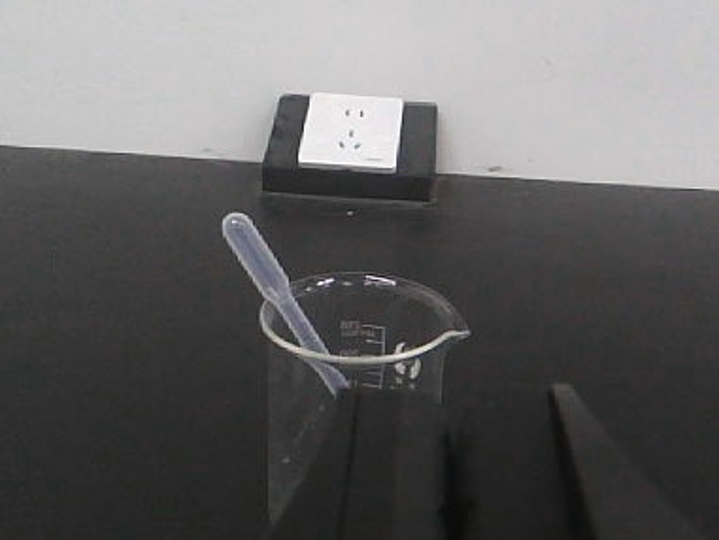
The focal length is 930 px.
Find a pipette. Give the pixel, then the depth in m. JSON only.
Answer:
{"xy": [280, 297], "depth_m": 0.372}

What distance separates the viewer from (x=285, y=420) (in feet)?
1.196

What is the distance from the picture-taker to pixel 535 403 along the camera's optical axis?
11.0 centimetres

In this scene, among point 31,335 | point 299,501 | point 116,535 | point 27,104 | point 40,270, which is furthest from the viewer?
point 27,104

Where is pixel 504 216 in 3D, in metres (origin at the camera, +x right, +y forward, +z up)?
(0.121, 0.767, 0.044)

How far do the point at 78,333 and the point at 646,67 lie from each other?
53.4 centimetres

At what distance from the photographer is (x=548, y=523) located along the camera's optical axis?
91 millimetres

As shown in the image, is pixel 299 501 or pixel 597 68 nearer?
pixel 299 501

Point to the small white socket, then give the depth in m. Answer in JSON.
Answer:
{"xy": [353, 136], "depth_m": 0.817}

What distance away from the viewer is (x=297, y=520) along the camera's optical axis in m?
0.091

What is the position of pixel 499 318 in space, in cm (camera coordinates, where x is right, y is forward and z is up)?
(8.9, 58.8, -3.1)

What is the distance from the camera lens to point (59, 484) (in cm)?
42.7

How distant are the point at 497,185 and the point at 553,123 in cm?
8.0

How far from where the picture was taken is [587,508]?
0.284ft

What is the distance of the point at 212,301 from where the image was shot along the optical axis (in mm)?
604

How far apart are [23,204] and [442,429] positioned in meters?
0.717

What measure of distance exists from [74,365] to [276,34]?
16.53 inches

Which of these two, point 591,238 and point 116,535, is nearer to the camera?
point 116,535

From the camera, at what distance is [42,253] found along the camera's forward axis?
0.671m

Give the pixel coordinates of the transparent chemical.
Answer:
(363, 380)
